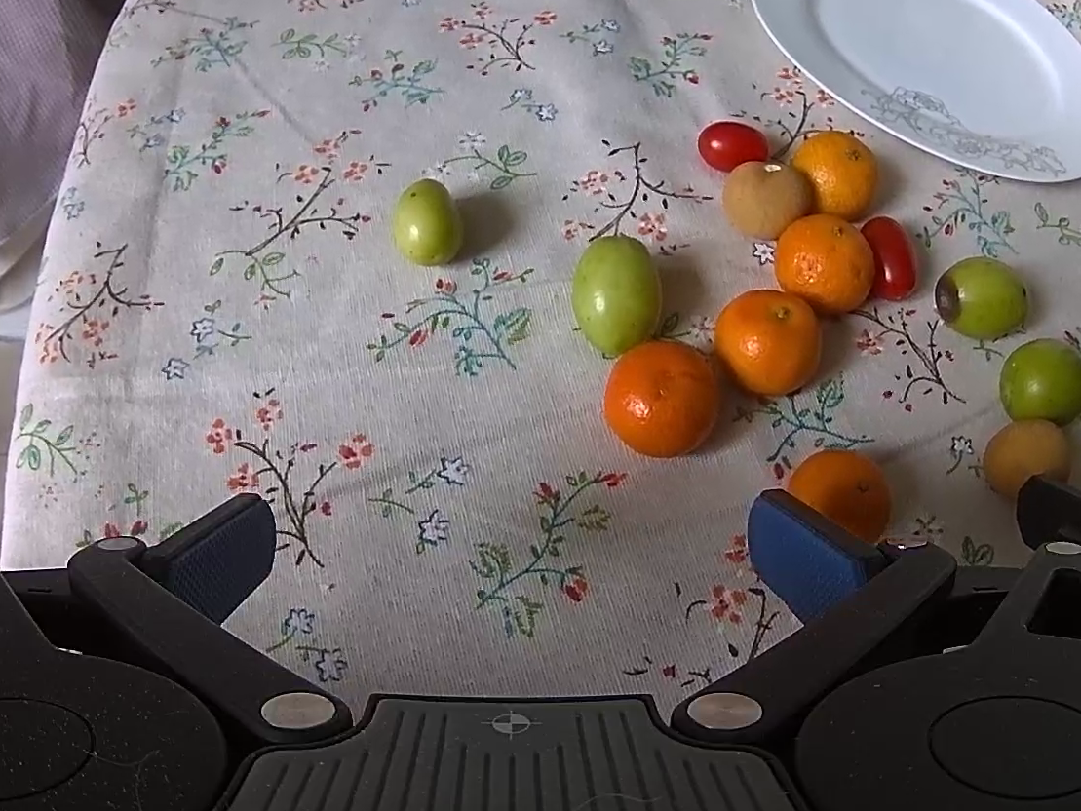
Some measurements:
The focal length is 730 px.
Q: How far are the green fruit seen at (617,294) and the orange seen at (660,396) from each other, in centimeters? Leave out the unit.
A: 3.6
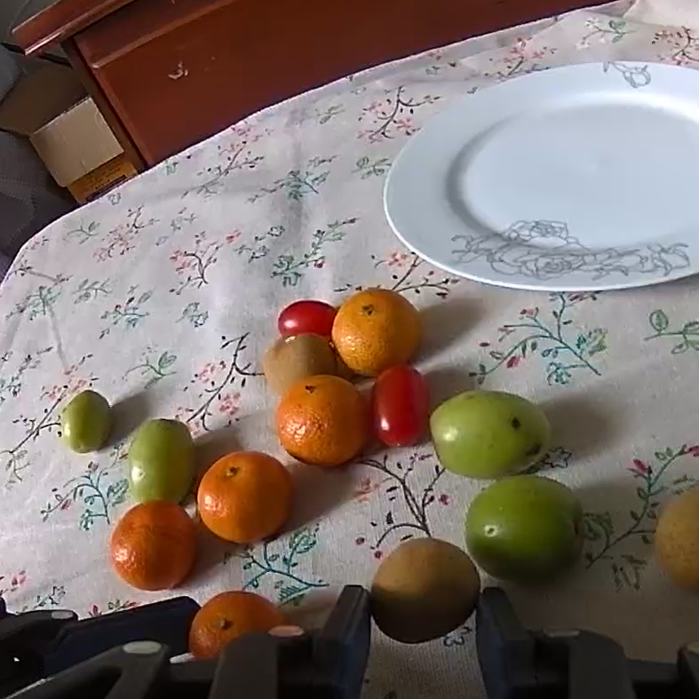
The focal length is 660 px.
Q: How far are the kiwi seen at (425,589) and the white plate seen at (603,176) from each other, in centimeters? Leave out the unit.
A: 23.2
